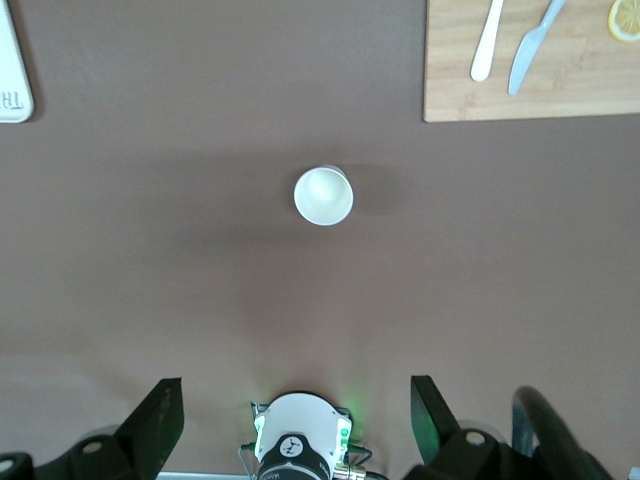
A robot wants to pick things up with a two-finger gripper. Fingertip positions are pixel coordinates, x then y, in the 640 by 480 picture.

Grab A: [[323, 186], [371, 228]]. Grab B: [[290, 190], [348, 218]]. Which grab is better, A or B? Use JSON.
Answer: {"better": "B", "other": "slips"}

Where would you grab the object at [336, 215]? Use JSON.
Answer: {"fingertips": [[293, 184], [355, 203]]}

